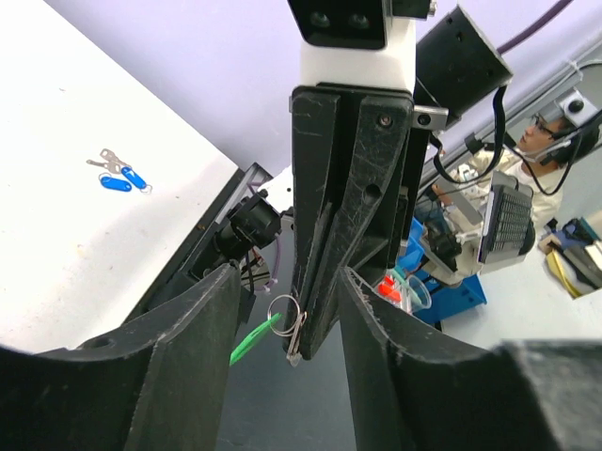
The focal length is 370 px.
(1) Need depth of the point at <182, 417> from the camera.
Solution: 8.2 centimeters
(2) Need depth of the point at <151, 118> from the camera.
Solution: 73.7 centimeters
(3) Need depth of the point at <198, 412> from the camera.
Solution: 9.5 centimeters
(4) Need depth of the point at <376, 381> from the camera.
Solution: 7.4 centimeters
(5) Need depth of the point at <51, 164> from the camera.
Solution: 52.7 centimeters
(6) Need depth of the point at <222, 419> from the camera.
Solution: 49.2 centimeters
